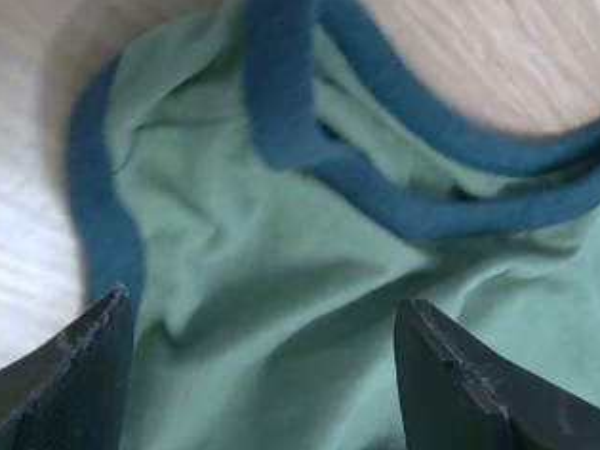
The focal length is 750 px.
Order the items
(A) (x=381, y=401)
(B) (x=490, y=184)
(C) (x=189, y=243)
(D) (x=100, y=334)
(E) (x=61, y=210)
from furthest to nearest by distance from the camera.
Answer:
1. (A) (x=381, y=401)
2. (B) (x=490, y=184)
3. (C) (x=189, y=243)
4. (E) (x=61, y=210)
5. (D) (x=100, y=334)

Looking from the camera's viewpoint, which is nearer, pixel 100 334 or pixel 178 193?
pixel 100 334

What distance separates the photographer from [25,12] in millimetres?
170

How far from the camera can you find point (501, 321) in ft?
1.032

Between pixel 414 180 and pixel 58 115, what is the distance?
4.97 inches

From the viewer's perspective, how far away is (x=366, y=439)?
0.313 meters

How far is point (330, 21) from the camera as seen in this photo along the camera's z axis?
203mm

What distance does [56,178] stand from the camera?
192 millimetres

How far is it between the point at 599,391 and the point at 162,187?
0.962 ft

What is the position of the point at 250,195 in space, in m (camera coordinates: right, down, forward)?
(-0.015, -0.009, 0.222)

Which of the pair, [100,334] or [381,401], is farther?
[381,401]

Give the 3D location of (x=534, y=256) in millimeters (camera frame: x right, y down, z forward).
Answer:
(90, 12, 288)

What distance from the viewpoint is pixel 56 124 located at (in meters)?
0.186

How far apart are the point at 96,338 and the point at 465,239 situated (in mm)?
186

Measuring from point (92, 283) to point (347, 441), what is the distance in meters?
0.144

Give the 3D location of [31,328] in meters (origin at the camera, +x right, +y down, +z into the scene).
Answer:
(-0.075, 0.029, 0.208)

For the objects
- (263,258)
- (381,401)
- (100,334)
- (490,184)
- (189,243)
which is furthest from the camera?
(381,401)

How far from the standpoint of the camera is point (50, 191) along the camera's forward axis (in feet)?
0.634

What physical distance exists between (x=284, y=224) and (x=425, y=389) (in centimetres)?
12.6

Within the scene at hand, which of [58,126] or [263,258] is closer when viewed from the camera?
[58,126]

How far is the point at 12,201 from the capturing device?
0.620 feet

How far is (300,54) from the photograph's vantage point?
6.69 inches
